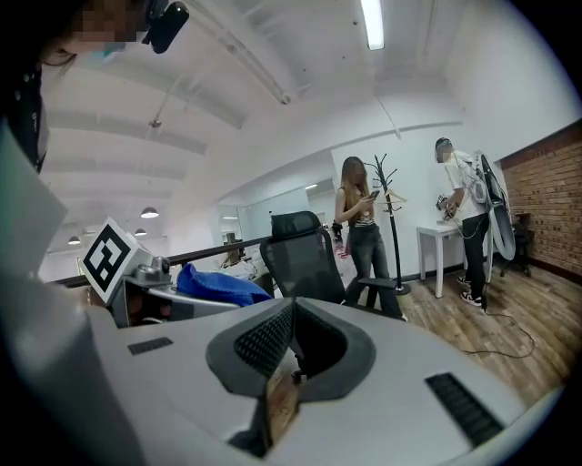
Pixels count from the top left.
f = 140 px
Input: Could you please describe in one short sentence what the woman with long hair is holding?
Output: She is holding a phone.
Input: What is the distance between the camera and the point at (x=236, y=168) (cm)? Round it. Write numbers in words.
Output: Two hundred sixty-seven centimetres.
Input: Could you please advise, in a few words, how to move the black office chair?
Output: Push it gently by its backrest.
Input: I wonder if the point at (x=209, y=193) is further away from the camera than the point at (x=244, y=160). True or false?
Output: True.
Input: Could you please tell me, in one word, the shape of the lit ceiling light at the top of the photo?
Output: Rectangular
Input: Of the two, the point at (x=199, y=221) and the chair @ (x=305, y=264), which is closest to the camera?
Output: The chair @ (x=305, y=264).
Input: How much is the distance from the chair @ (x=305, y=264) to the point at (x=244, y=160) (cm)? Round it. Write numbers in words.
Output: Two hundred sixty-six centimetres.
